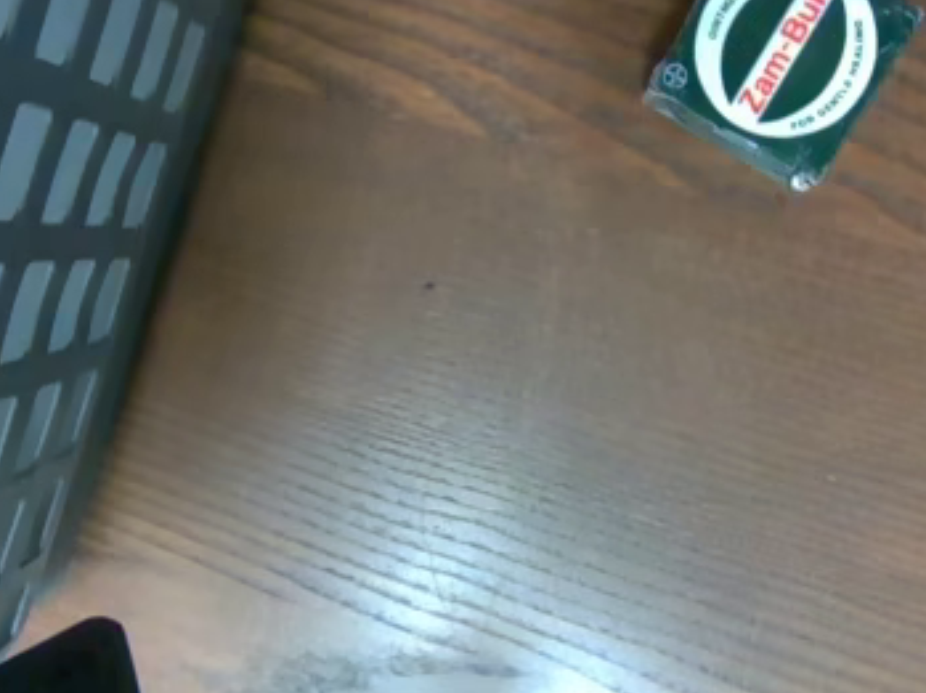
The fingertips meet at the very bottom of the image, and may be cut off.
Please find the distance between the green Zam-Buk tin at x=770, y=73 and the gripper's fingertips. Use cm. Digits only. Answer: 22.3
